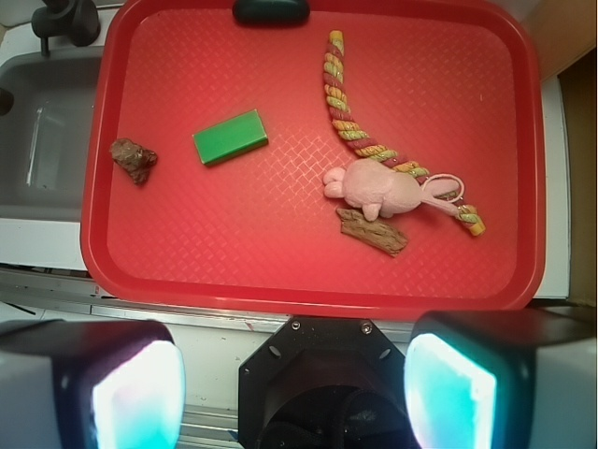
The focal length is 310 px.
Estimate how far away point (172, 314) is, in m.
0.298
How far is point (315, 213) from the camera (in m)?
0.290
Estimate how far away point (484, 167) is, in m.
0.290
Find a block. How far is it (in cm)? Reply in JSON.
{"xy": [239, 135], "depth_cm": 28.6}
